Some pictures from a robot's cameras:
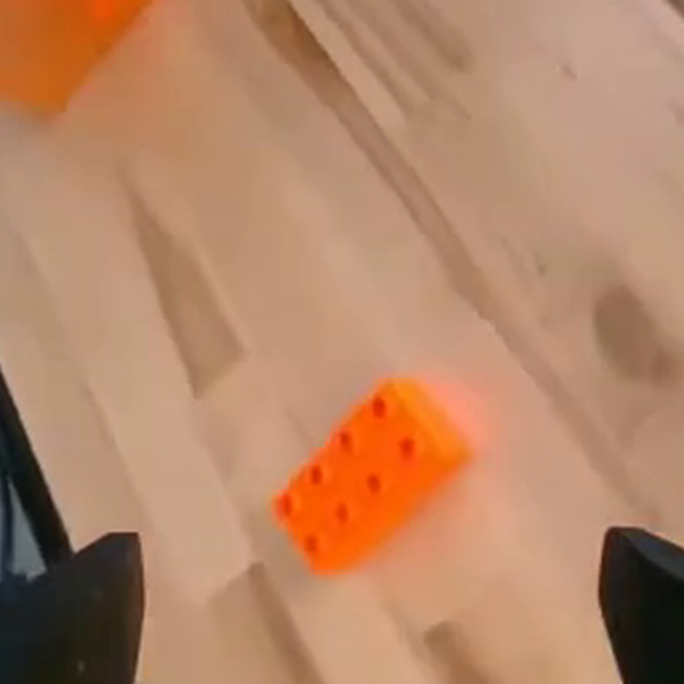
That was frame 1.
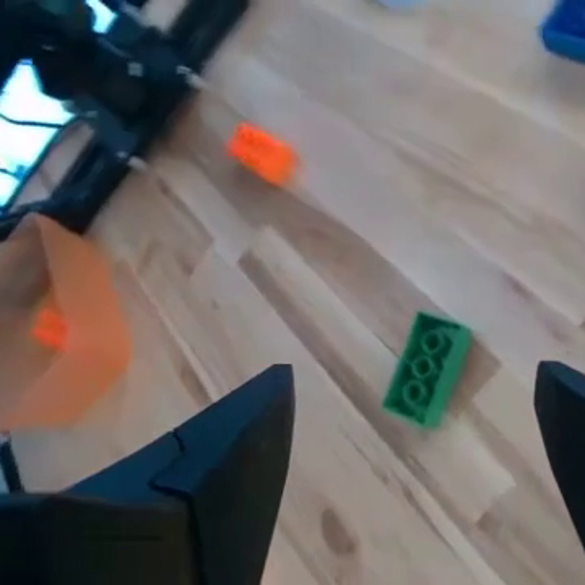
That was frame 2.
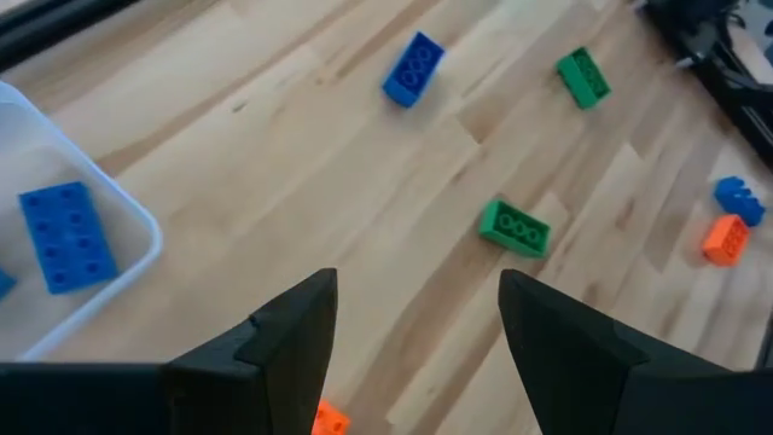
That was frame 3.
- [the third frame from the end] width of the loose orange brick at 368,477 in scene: 3.9 cm
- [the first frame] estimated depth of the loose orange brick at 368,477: 27.7 cm
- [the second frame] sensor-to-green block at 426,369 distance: 32.0 cm
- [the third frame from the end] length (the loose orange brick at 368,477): 7.1 cm
